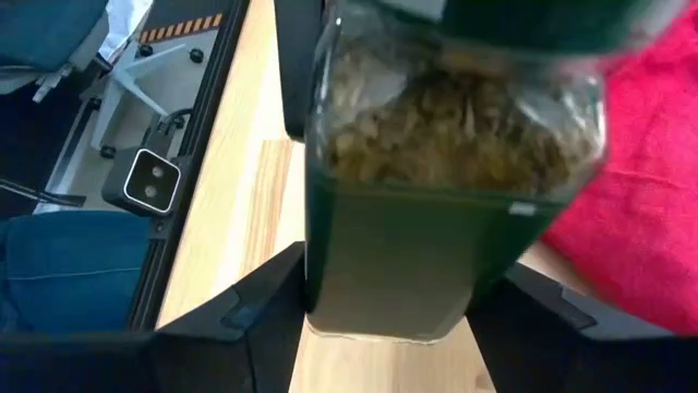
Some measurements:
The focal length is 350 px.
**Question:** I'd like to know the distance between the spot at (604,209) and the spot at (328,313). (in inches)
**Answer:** Between the spot at (604,209) and the spot at (328,313), the distance is 6.4 in.

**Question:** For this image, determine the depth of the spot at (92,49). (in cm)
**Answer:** Relative to the camera, the spot at (92,49) sits at a depth of 150.2 cm.

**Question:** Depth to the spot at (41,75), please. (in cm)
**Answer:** From the lens, the spot at (41,75) is about 137.3 cm away.

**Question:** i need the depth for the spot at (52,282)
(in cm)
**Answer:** The z-distance from the camera to the spot at (52,282) is 54.6 cm.

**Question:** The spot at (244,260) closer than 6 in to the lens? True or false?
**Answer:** false

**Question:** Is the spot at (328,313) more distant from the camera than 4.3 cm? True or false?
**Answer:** true

